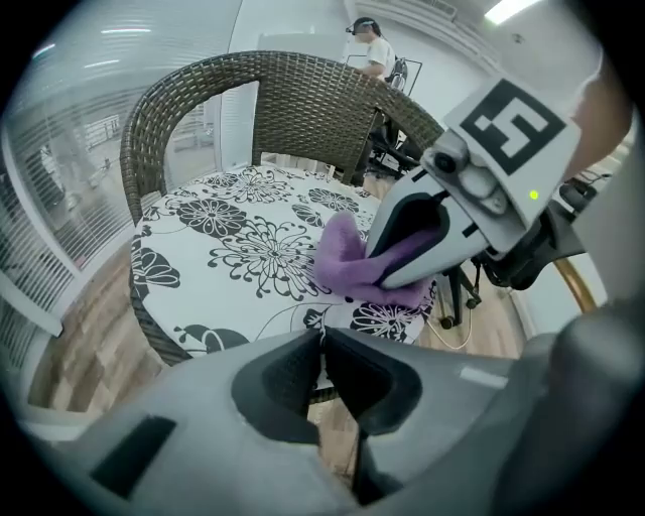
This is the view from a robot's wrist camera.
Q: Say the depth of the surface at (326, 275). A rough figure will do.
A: ~13cm.
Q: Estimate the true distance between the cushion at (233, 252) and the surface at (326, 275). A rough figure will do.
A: ~9cm.
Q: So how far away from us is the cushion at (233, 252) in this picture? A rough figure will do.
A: ~14cm.
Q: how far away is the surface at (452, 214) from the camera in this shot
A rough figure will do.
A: ~10cm.
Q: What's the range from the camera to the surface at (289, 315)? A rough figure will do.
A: ~11cm.
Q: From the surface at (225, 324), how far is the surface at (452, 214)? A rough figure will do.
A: ~18cm.
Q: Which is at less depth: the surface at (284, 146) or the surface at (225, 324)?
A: The surface at (225, 324).
